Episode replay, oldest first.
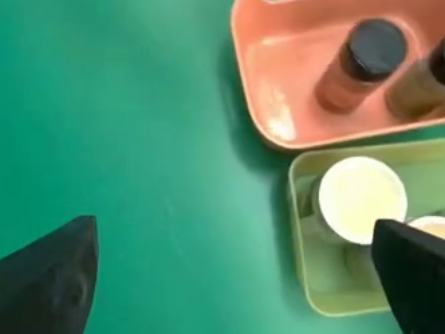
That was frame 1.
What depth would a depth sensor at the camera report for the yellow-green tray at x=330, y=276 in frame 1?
Roughly 39.6 centimetres from the viewpoint.
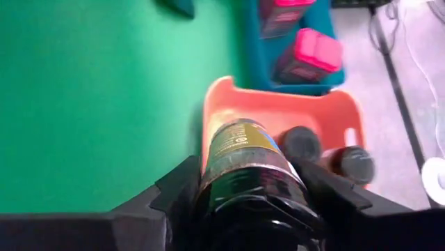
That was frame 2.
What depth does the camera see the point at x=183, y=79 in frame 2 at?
Estimated at 33.8 centimetres.
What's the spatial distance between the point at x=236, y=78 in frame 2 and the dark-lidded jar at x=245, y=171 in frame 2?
My estimate is 29.9 centimetres.
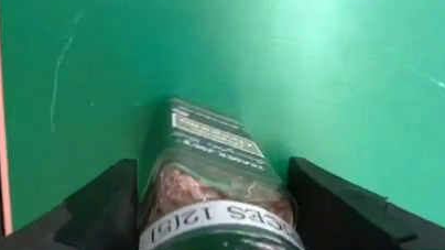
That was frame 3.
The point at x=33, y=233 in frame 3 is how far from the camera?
That's 5.9 centimetres.
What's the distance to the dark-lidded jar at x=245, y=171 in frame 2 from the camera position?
It's about 7.4 centimetres away.
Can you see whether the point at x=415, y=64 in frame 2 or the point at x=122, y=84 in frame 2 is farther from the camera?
The point at x=415, y=64 in frame 2 is farther.
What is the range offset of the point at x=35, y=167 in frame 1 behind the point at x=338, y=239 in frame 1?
That's about 10.5 centimetres.
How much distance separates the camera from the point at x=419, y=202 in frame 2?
140.8 centimetres from the camera.
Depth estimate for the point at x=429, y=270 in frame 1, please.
Looks like 8.7 centimetres.
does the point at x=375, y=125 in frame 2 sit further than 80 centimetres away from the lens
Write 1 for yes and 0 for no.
1
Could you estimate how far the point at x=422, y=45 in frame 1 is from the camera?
The point at x=422, y=45 in frame 1 sits about 43.1 centimetres away.
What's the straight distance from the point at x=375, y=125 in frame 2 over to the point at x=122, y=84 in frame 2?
It comes to 161.6 centimetres.
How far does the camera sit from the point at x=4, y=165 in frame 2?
Roughly 25.9 centimetres.
